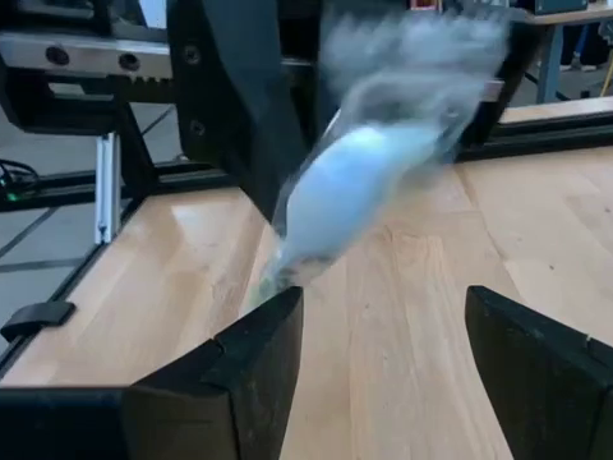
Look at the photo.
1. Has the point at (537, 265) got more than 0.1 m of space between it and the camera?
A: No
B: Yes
B
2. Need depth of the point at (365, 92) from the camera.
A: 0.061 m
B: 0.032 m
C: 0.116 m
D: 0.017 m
C
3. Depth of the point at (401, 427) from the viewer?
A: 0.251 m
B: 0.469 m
A
